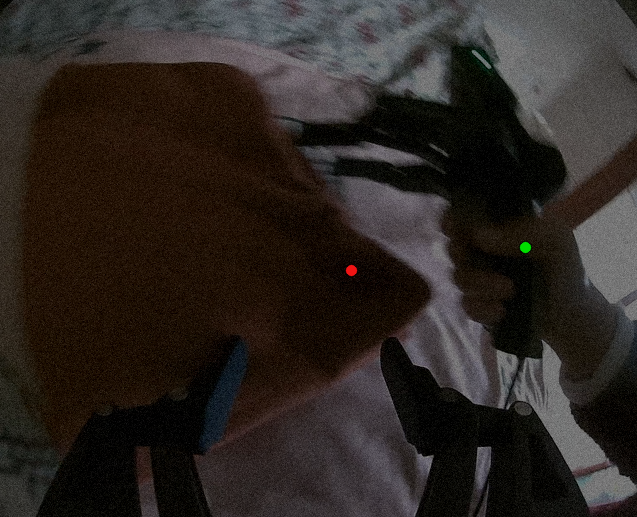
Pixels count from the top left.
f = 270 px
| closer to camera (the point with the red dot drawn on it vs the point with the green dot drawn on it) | the point with the green dot drawn on it |
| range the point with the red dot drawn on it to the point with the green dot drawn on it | 11 centimeters |
